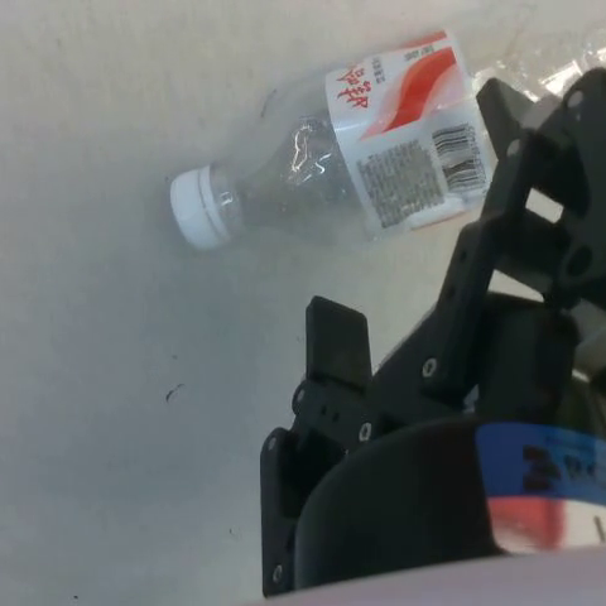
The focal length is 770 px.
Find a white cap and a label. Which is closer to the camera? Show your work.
White cap: pixel (196, 208), depth ≈ 29.6 cm
Label: pixel (403, 106), depth ≈ 25.9 cm
Depths: 25.9 < 29.6
Answer: label
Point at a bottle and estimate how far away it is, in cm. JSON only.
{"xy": [366, 152], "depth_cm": 26.4}
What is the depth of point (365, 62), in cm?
27.8
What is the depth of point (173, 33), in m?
0.30
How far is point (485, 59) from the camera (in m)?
0.26
